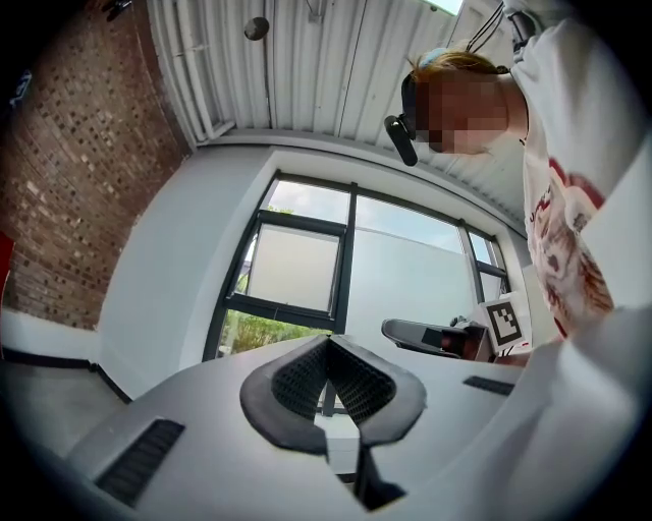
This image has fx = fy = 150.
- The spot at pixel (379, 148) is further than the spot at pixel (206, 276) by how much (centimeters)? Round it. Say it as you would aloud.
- Seventy-three centimetres.
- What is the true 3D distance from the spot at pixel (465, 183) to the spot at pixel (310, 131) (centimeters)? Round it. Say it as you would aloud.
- Two hundred twenty-six centimetres.
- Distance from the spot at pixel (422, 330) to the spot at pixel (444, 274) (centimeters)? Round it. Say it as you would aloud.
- One hundred eighty-five centimetres.
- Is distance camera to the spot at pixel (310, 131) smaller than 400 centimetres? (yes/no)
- Yes.
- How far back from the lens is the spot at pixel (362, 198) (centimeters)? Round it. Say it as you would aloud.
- One hundred eighty-three centimetres.
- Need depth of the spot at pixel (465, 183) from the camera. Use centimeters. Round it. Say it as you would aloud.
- One hundred sixty-seven centimetres.
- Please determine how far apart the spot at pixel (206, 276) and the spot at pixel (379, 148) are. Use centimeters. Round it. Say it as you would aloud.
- Two hundred fifteen centimetres.
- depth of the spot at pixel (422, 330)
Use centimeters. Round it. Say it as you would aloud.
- Seventeen centimetres.
